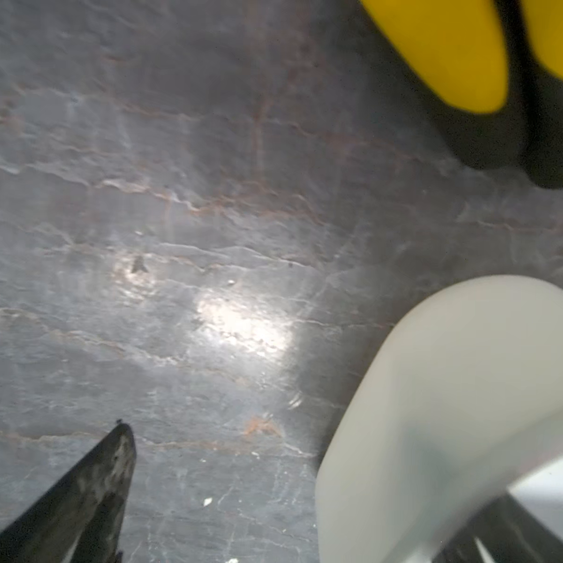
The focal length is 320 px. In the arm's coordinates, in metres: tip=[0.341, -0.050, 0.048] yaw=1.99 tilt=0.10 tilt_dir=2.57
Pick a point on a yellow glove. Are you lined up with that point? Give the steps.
Yellow glove: pixel (536, 75)
Going straight down, the gripper lands at: (262, 367)
Gap right in the picture: about 0.060 m
Gap up in the picture: about 0.095 m
Picture right, in the arm's axes = (cos(yaw), sin(yaw)) = (cos(1.99), sin(1.99)) = (-0.407, 0.913)
Picture up, in the arm's axes = (-sin(yaw), cos(yaw)) = (-0.913, -0.407)
Move = gap right * picture right + gap up * picture up = 0.060 * (-0.407, 0.913) + 0.095 * (-0.913, -0.407) = (-0.111, 0.016) m
Goal = tip + move = (0.341, -0.050) + (-0.111, 0.016) = (0.230, -0.034) m
Distance to move = sqrt((-0.111)^2 + 0.016^2) = 0.112 m
Lined up (within 0.02 m)? 0.112 >= 0.02, so no
